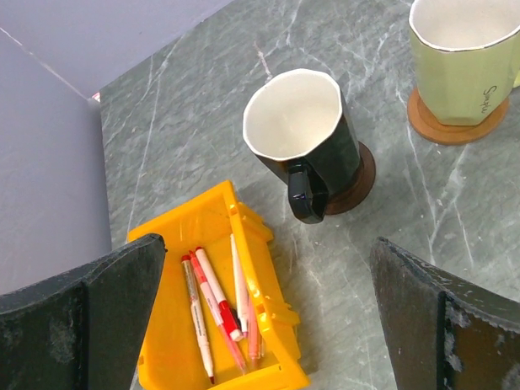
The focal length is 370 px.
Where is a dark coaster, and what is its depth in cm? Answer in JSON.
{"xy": [351, 197], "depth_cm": 35.0}
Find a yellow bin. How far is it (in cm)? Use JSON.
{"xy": [200, 224], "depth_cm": 36.6}
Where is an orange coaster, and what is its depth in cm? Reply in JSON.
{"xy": [437, 132], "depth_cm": 34.8}
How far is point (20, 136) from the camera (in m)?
0.46
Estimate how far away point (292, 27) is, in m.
0.50
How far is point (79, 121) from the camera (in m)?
0.59
